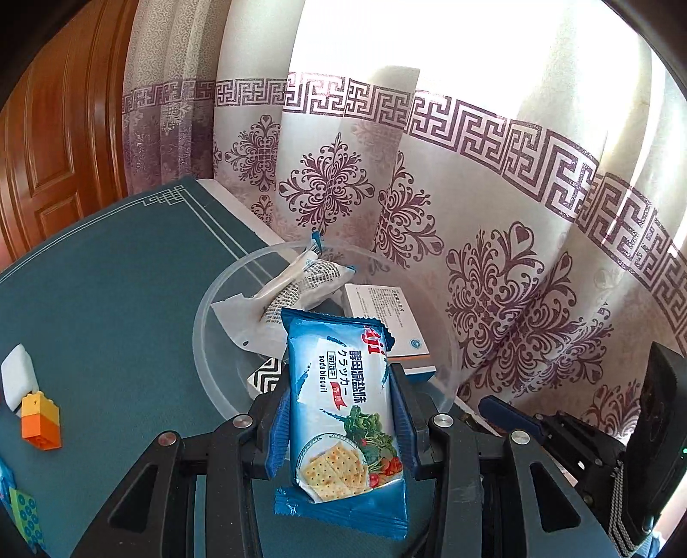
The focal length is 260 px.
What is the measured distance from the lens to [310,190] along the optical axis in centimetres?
29.2

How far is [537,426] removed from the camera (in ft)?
0.42

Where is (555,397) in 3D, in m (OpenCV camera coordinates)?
(0.222, 0.101, 0.201)

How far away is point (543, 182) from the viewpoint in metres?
0.12

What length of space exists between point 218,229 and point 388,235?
22.4 centimetres

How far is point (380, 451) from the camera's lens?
90mm

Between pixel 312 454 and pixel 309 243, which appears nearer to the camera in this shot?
pixel 312 454

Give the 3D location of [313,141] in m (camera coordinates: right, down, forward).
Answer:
(-0.035, -0.176, 0.249)

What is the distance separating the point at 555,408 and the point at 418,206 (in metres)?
0.26

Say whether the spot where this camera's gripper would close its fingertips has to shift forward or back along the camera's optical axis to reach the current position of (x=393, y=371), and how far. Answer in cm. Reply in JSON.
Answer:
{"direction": "back", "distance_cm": 2.1}

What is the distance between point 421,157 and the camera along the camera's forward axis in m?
0.21

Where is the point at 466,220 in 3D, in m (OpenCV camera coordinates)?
(0.106, -0.072, 0.209)

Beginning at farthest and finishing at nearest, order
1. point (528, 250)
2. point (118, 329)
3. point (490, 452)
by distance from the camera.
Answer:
1. point (118, 329)
2. point (528, 250)
3. point (490, 452)

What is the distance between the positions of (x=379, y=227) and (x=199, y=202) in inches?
11.54

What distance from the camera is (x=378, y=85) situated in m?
0.23

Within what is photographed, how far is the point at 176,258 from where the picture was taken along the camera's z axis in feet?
0.88

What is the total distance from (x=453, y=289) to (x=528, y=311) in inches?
3.10

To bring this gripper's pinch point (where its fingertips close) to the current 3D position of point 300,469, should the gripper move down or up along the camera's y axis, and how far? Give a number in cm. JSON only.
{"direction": "down", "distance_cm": 2.8}

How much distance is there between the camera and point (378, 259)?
289 millimetres

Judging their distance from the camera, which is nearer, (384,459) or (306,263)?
(384,459)

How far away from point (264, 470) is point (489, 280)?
0.19 m

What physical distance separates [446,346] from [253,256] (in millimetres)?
203

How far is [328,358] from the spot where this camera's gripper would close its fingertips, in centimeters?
2.4

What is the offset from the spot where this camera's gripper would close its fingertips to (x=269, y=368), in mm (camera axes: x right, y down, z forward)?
(-52, 11, 43)

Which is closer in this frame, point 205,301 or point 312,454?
point 312,454

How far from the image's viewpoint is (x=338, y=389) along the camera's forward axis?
4.05 inches

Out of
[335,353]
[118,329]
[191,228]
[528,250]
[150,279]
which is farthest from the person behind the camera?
[191,228]
